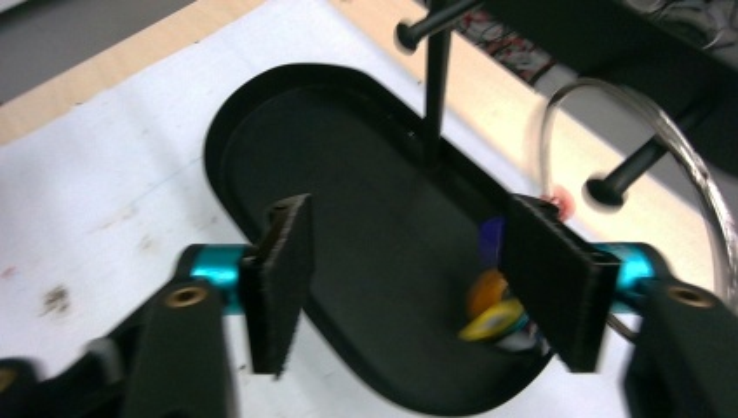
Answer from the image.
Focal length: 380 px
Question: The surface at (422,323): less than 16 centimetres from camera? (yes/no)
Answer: no

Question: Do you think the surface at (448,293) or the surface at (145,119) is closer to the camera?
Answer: the surface at (448,293)

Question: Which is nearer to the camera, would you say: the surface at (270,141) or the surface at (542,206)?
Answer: the surface at (542,206)

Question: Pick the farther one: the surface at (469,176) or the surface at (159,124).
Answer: the surface at (159,124)

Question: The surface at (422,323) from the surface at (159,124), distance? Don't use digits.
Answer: twenty-nine centimetres

